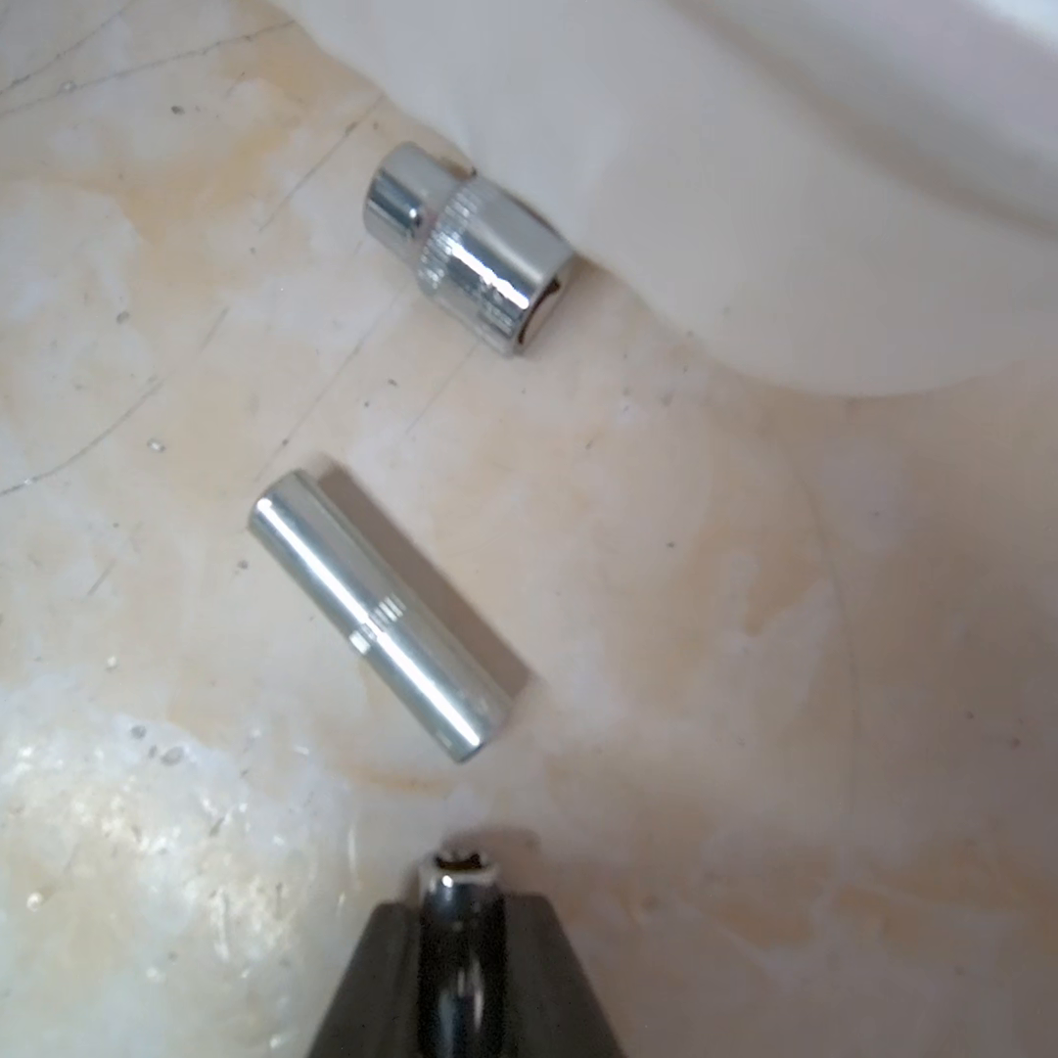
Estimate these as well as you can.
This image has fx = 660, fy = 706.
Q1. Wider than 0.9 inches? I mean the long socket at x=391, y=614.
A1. No.

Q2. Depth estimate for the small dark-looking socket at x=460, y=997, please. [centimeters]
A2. 8.8

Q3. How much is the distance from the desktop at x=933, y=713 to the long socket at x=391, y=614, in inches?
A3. 3.3

